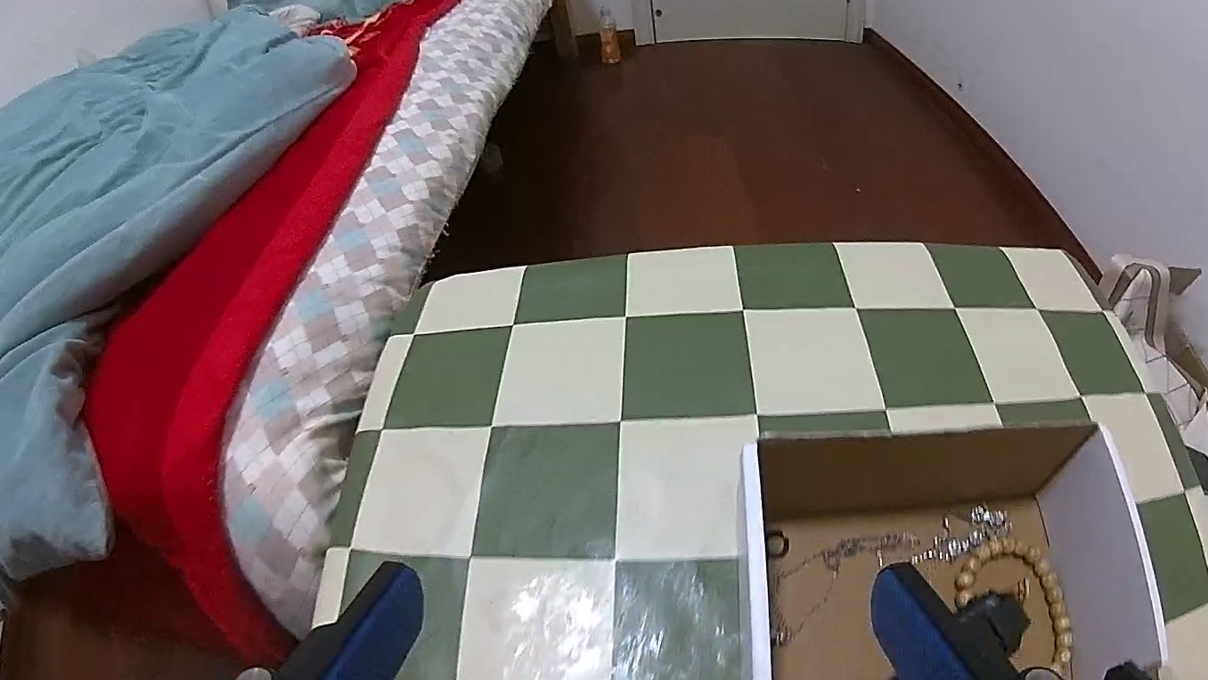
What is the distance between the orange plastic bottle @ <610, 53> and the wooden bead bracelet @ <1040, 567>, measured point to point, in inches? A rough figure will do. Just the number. 82
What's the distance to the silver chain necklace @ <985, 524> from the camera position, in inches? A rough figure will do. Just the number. 10
